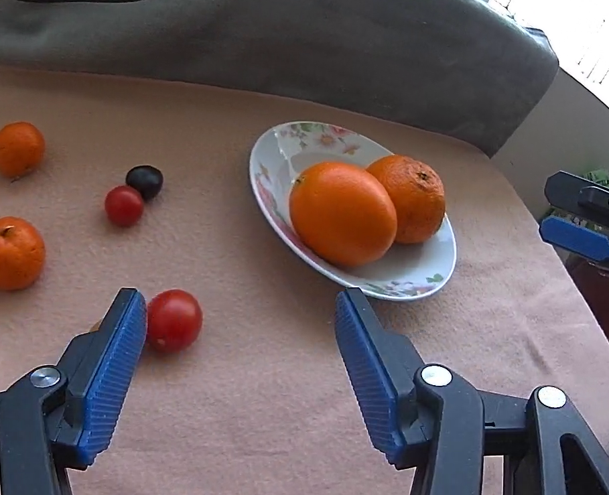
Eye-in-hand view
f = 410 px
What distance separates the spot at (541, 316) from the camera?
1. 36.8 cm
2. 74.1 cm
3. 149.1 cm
1

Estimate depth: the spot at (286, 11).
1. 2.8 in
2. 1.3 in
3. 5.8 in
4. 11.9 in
4

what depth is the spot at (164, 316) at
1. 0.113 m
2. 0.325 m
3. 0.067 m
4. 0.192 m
4

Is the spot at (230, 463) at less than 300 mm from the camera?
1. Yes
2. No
1

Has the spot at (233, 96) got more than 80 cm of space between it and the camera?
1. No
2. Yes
1

